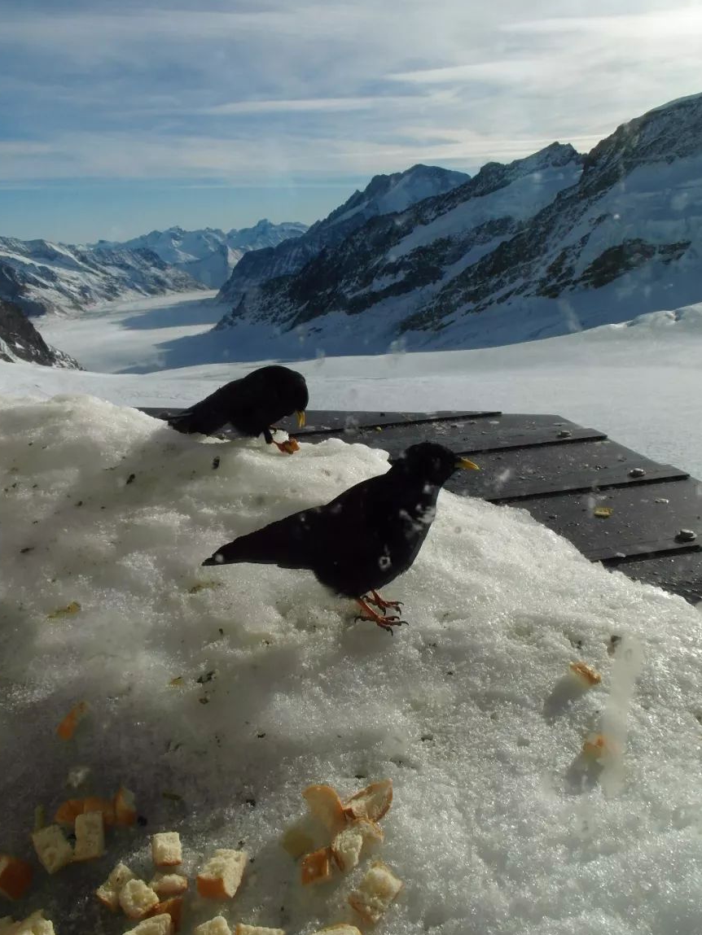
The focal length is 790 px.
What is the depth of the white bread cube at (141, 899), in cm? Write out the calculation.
Edge pixels: (124, 882), (150, 915)
Real size ≈ 2.9 cm
Apparent size = √((150 - 124)² + (915 - 882)²) = 42 px
Distance = focal length × real size / apparent size = 790 × 2.9 / 42 = 54.5 cm
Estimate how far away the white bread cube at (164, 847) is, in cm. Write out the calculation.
Edge pixels: (166, 832), (166, 868)
Real size ≈ 2.7 cm
Apparent size = 868 - 832 = 36 px
Distance = focal length × real size / apparent size = 790 × 2.7 / 36 = 59.2 cm
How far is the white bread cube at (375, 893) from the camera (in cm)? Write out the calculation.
Edge pixels: (392, 871), (357, 913)
Real size ≈ 3.8 cm
Apparent size = √((392 - 357)² + (913 - 871)²) = 55 px
Distance = focal length × real size / apparent size = 790 × 3.8 / 55 = 54.6 cm
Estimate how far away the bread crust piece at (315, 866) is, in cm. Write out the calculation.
Edge pixels: (317, 849), (317, 883)
Real size ≈ 2.5 cm
Apparent size = 883 - 849 = 34 px
Distance = focal length × real size / apparent size = 790 × 2.5 / 34 = 58.1 cm
